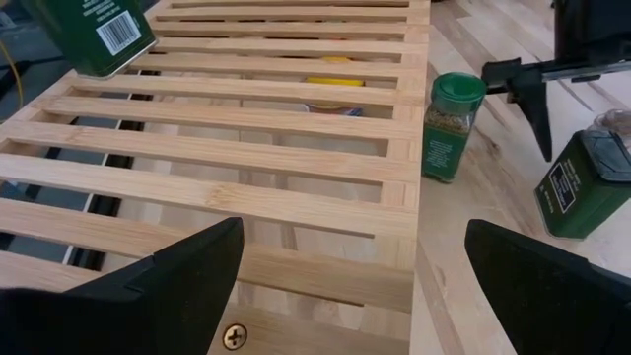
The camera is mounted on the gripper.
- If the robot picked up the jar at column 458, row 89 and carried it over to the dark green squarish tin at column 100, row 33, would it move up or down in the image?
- up
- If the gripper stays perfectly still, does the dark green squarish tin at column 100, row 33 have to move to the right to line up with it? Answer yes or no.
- yes
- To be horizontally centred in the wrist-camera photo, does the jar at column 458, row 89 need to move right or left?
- left
